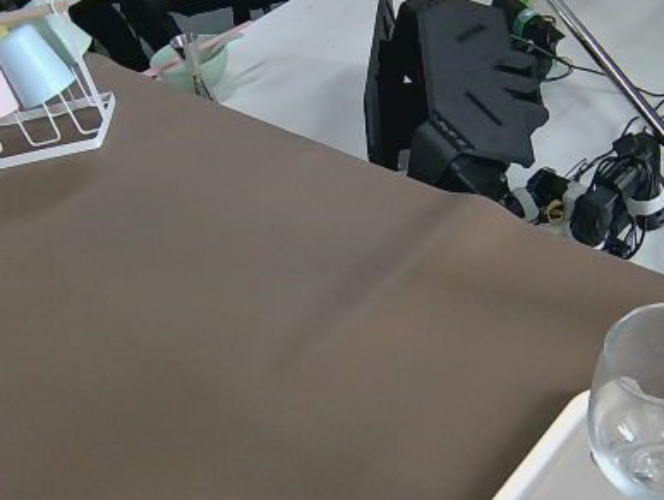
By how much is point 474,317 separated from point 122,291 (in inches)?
14.17

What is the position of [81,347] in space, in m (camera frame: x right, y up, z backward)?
(-0.238, -0.093, -0.752)

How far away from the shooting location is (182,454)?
24.71 inches

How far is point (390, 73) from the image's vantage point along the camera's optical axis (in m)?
0.973

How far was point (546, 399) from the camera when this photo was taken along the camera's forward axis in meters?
0.595

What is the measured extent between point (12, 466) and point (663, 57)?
3.241ft

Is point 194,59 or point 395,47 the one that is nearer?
point 395,47

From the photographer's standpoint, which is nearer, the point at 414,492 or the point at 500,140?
the point at 414,492

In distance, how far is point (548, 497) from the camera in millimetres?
530

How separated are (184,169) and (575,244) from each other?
1.578ft

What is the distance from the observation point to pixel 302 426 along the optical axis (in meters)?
0.624

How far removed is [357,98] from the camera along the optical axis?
3.999 feet

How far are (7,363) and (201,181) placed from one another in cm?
30.6

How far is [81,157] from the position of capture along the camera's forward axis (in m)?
1.047

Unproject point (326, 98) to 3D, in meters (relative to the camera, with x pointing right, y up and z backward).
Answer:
(-0.008, 0.234, -1.240)

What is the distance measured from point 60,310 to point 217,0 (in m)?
2.045

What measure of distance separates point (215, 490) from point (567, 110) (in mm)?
730

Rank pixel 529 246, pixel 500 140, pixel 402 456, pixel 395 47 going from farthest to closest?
pixel 395 47
pixel 500 140
pixel 529 246
pixel 402 456

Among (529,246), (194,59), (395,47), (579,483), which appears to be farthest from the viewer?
(194,59)

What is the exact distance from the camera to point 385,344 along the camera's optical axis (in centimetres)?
67.3

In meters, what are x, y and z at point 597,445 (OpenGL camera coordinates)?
(0.131, -0.096, -0.387)

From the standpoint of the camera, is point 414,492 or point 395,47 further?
point 395,47

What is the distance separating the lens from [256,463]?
0.606m
